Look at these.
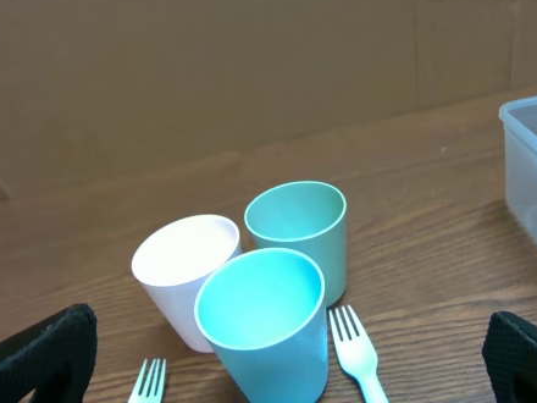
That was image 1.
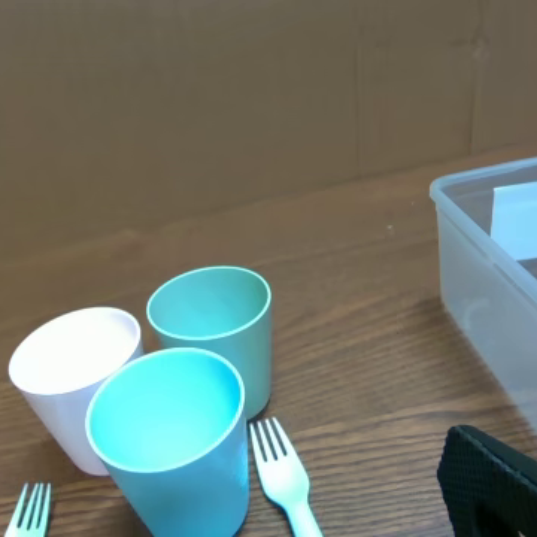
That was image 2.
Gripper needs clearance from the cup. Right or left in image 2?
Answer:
right
